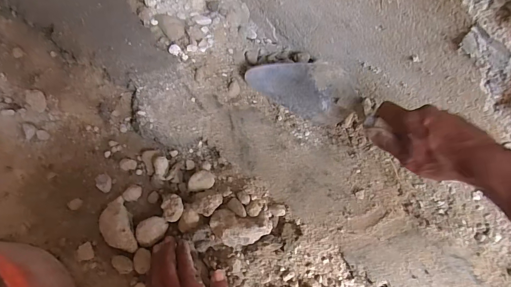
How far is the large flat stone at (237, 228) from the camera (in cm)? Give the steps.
Opposite edges: (209, 222), (273, 227)
Actual size ≈ 8.4 cm
Size in the image = √((273 − 209)² + (227 − 222)²) = 64 px
Focal length ≈ 320 px
Distance from the camera = focal length × actual size / size in the image = 320 × 8.4 / 64 = 42.0 cm
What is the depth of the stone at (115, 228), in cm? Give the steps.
Opposite edges: (108, 203), (133, 252)
Actual size ≈ 7.6 cm
Size in the image = √((133 − 108)² + (252 − 203)²) = 55 px
Distance from the camera = focal length × actual size / size in the image = 320 × 7.6 / 55 = 44.2 cm
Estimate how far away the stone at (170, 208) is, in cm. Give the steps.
Opposite edges: (172, 193), (172, 222)
Actual size ≈ 4.0 cm
Size in the image = 222 − 193 = 29 px
Distance from the camera = focal length × actual size / size in the image = 320 × 4.0 / 29 = 44.1 cm
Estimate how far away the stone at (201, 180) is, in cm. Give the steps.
Opposite edges: (188, 180), (215, 180)
Actual size ≈ 3.8 cm
Size in the image = 215 − 188 = 27 px
Distance from the camera = focal length × actual size / size in the image = 320 × 3.8 / 27 = 45.0 cm
